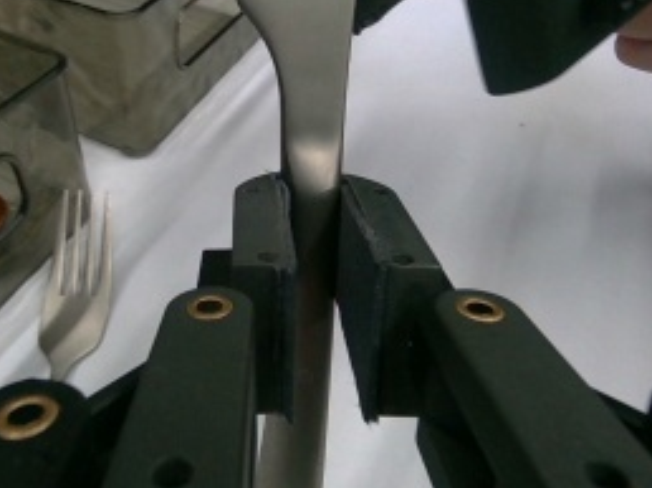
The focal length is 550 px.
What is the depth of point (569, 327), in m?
0.21
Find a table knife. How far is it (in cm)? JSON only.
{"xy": [301, 74], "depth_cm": 9.6}
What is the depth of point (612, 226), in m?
0.25
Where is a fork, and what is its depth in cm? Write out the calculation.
Pixel: (74, 289)
Edge pixels: (49, 282), (109, 288)
Size in pixels = sqrt((109 - 49)^2 + (288 - 282)^2) = 60 px
Physical size: about 2.3 cm
Depth = focal length * physical size / size in pixels = 550 * 2.3 / 60 = 21.1 cm
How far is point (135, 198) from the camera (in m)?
0.25
